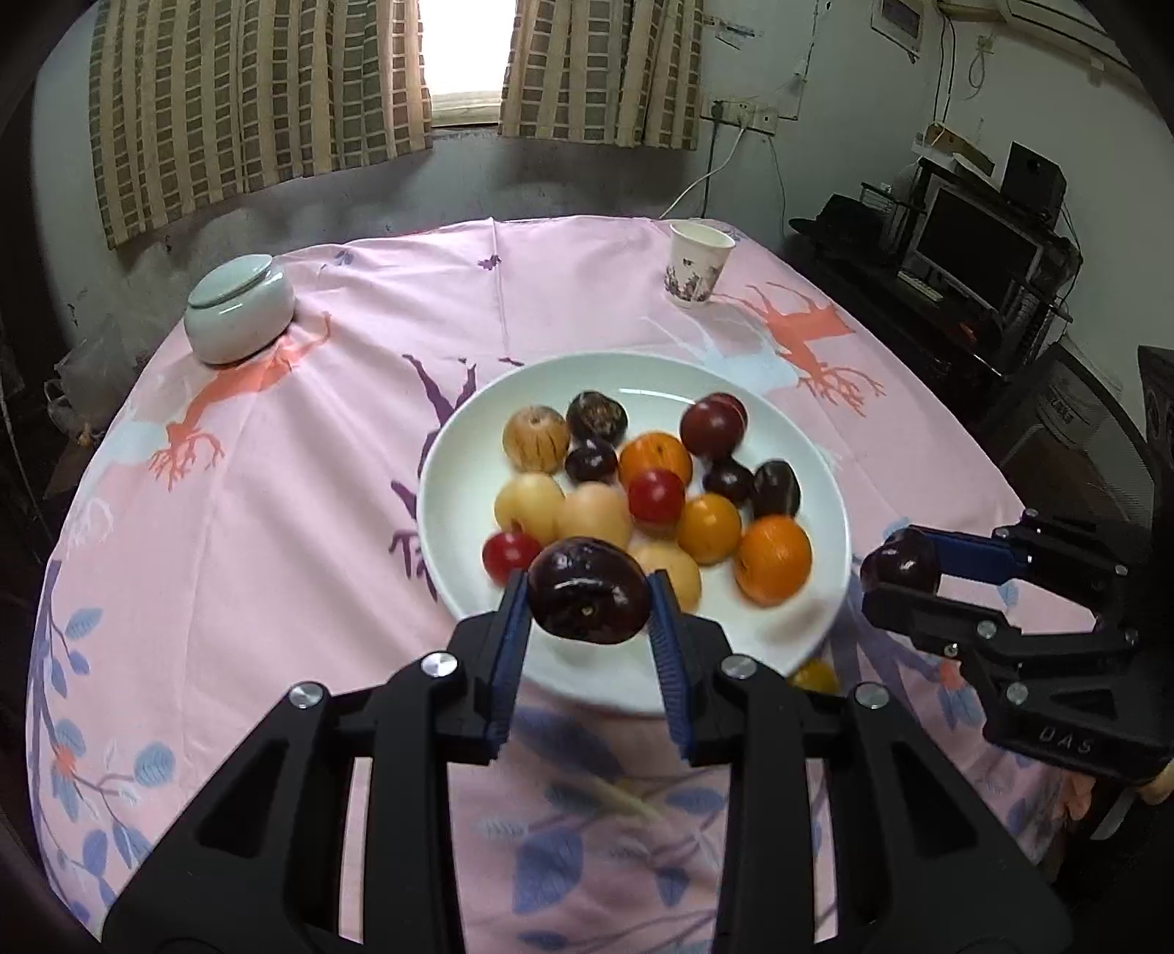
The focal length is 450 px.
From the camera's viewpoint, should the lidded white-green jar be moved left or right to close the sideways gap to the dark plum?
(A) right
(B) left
(A) right

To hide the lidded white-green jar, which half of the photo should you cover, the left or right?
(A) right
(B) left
(B) left

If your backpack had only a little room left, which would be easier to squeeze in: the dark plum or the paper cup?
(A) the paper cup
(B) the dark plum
(B) the dark plum

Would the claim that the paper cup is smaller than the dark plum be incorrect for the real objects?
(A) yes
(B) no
(A) yes

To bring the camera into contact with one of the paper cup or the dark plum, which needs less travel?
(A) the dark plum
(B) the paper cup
(A) the dark plum

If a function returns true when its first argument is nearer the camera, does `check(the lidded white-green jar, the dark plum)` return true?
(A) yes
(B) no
(B) no

